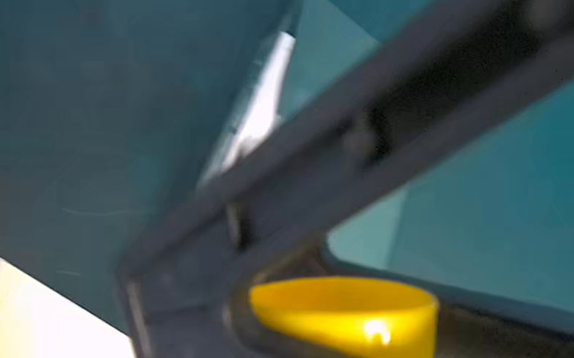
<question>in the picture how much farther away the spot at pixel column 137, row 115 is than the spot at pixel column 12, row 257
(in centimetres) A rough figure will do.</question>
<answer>4 centimeters</answer>
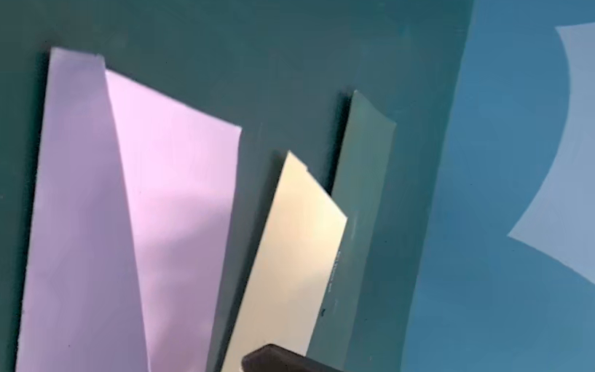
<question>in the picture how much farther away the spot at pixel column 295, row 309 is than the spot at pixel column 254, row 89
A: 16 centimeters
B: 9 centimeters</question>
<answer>B</answer>
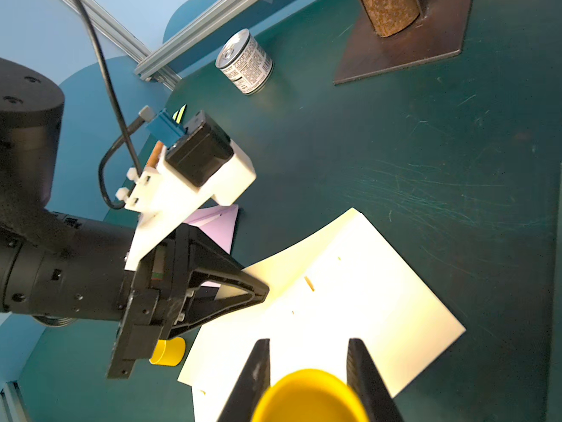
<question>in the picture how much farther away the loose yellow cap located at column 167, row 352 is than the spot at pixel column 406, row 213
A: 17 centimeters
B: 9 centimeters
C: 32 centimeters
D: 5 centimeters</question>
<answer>B</answer>
